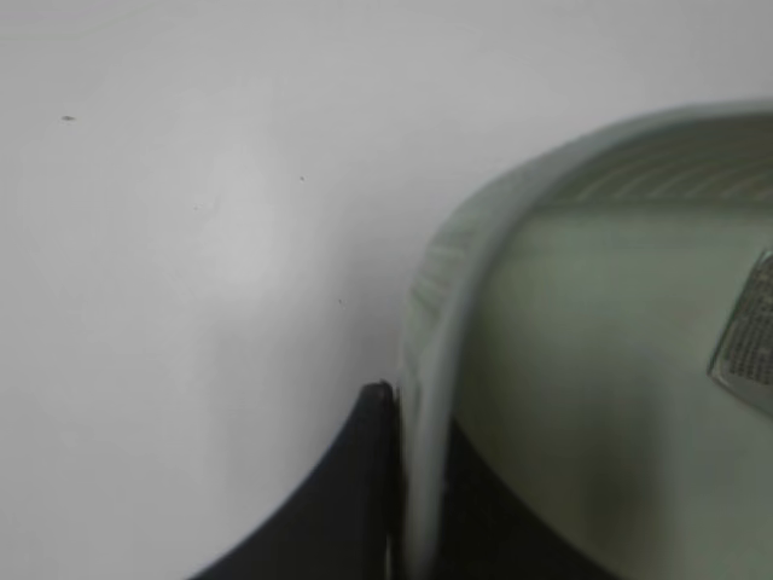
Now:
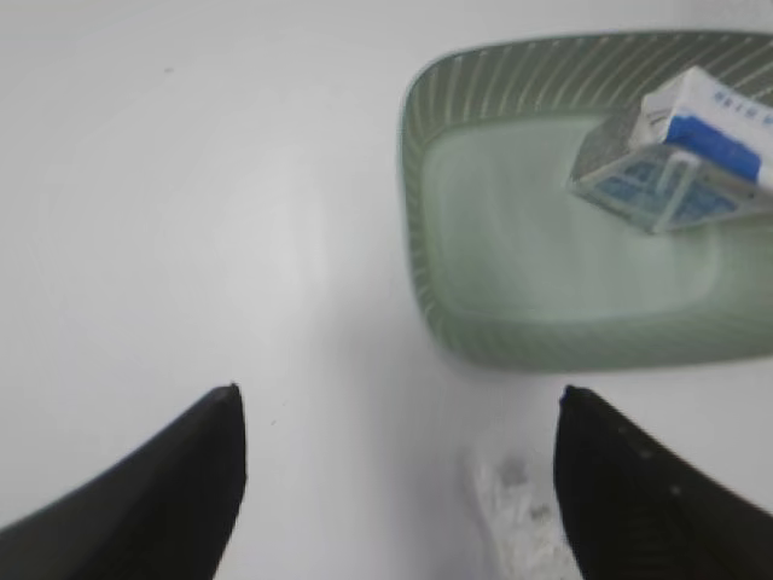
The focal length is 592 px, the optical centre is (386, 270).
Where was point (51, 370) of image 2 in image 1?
out of view
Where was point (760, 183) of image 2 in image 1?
out of view
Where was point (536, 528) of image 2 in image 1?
out of view
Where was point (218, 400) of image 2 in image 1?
on the gripper
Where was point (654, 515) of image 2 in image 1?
on the gripper
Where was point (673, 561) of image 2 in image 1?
on the gripper
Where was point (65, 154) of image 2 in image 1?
out of view
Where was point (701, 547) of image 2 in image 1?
on the gripper
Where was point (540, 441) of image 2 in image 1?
out of view
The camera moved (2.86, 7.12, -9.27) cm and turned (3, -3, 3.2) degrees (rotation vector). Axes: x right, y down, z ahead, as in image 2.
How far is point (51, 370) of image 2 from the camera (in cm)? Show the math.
In image 1: out of view, so can't triangulate
Depth by eye ≈ 32.0 cm
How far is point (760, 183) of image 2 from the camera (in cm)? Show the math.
In image 1: out of view, so can't triangulate
Depth by eye ≈ 26.2 cm
